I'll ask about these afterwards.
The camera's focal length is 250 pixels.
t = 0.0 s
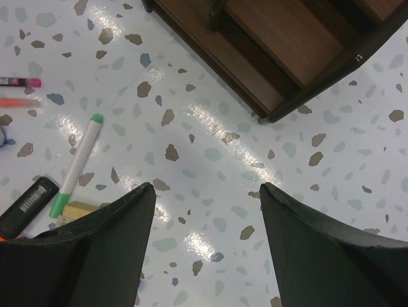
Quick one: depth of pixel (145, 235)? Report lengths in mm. 126 mm.
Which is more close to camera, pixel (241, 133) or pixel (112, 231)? Pixel (112, 231).
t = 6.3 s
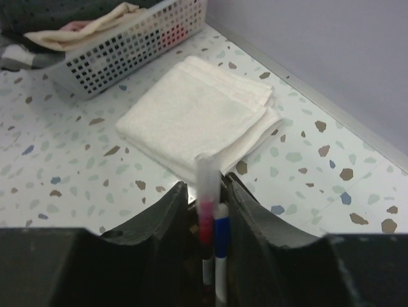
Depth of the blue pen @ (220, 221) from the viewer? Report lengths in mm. 140 mm.
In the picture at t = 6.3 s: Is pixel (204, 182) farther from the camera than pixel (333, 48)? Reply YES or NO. NO.
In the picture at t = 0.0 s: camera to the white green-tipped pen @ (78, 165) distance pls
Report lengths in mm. 276 mm.
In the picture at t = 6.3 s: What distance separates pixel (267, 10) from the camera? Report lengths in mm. 401 mm.
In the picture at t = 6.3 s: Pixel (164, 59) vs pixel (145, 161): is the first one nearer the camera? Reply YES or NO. NO.
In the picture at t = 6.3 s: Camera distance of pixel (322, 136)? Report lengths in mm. 341 mm.
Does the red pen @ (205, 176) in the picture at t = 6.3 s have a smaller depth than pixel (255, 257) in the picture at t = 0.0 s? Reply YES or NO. YES.
